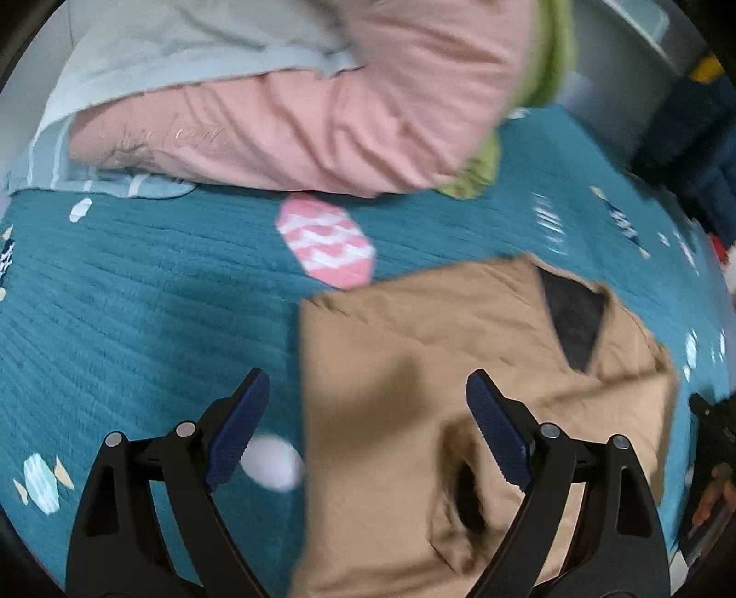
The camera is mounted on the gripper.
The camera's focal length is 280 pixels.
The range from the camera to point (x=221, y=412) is 8 centimetres.
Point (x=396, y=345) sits 17 centimetres from the camera.
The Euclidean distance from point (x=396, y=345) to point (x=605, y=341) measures 23 centimetres.
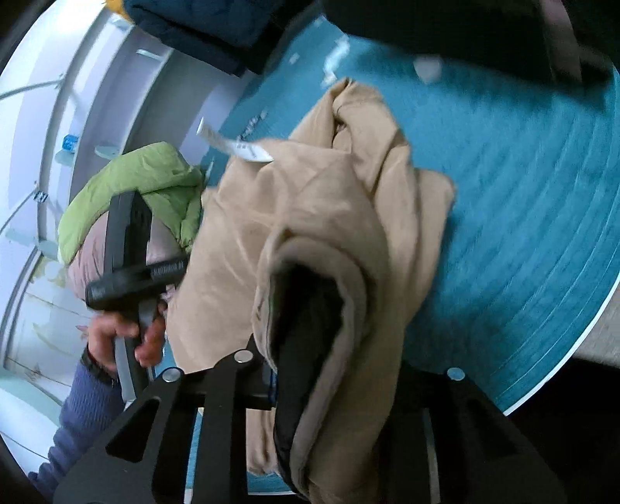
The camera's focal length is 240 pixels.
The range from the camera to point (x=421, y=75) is 22 centimetres.
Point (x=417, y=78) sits 22 centimetres from the camera.
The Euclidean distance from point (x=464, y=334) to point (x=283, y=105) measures 52 centimetres.
